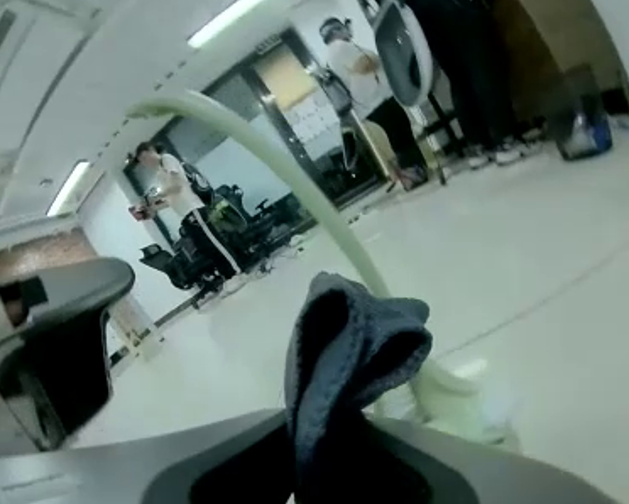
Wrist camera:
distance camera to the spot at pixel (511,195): 64.6 centimetres
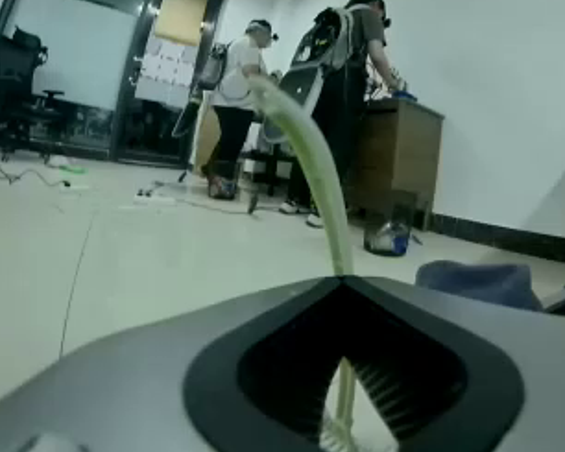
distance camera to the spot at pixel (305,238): 126.1 centimetres
